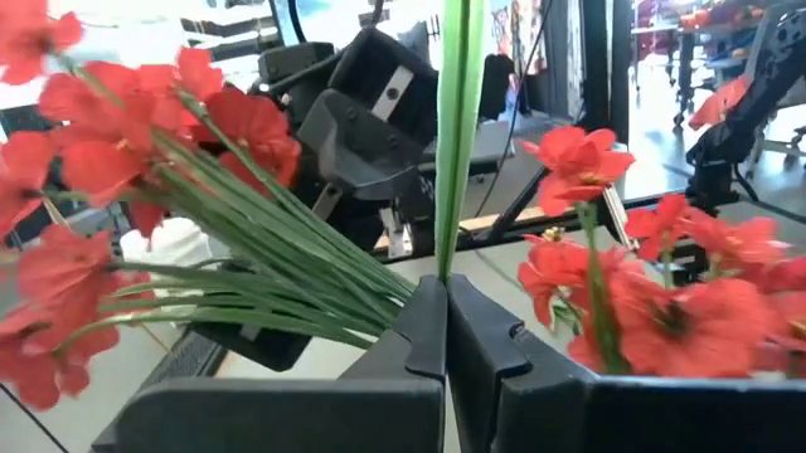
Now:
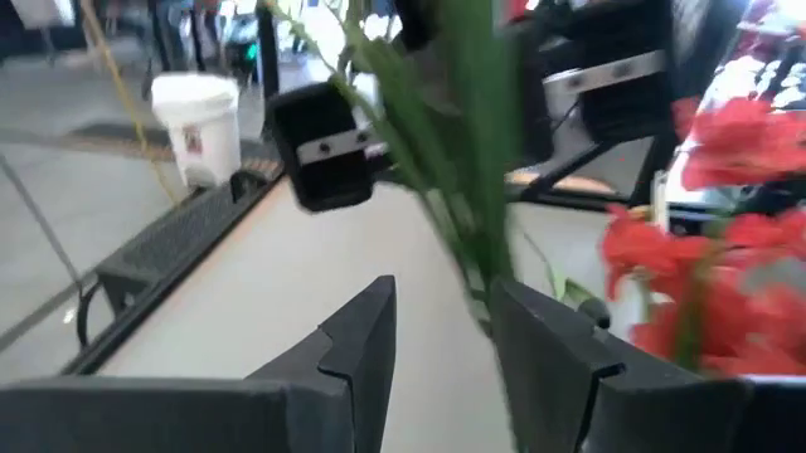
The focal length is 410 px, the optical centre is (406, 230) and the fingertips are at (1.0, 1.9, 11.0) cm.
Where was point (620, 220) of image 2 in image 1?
[535, 247]
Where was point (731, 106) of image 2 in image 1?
[558, 135]
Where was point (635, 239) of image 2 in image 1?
[548, 262]
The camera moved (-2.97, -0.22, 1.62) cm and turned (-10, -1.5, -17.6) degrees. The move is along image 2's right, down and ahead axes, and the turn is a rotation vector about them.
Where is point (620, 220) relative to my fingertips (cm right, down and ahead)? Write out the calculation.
Match in image 1: (535, 247)
Lens distortion: small
Corrected for the turn = (535, 247) rotated by (10, 1.5, 17.6) degrees = (546, 216)
Parallax in x = 546 - 620 = -74 px
Pixels from centre = 546 - 406 = 140 px
Depth = (focal length × move right - pixels from centre × move ahead) / parallax = (410 × (-2.97) - 140 × 1.62) / (-74) = (-1217.7 - 226.8) / (-74) = -1444.5 / (-74) = 19.5 cm
Right of the camera = (x - centre x) × depth / focal length = (620 - 406) × 19.5 / 410 = 10.2 cm
Down from the camera = (y - centre y) × depth / focal length = (220 - 230) × 19.5 / 410 = -0.5 cm
Offset = (right, down, depth) - fingertips = (10.2, -0.5, 19.5) - (1.0, 1.9, 11.0) = (9.2, -2.4, 8.5) cm
Between the fingers? no
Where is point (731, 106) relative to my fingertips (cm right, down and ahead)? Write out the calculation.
Match in image 1: (558, 135)
Lens distortion: small
Corrected for the turn = (558, 135) rotated by (10, 1.5, 17.6) degrees = (612, 112)
Parallax in x = 612 - 731 = -119 px
Pixels from centre = 612 - 406 = 206 px
Depth = (focal length × move right - pixels from centre × move ahead) / parallax = (410 × (-2.97) - 206 × 1.62) / (-119) = (-1217.7 - 333.72) / (-119) = -1551.42 / (-119) = 13.0 cm
Right of the camera ≈ 10.5 cm
Down from the camera ≈ -4.0 cm
Offset = (right, down, depth) - fingertips = (10.5, -4.0, 13.0) - (1.0, 1.9, 11.0) = (9.5, -5.9, 2.0) cm
Between the fingers? no
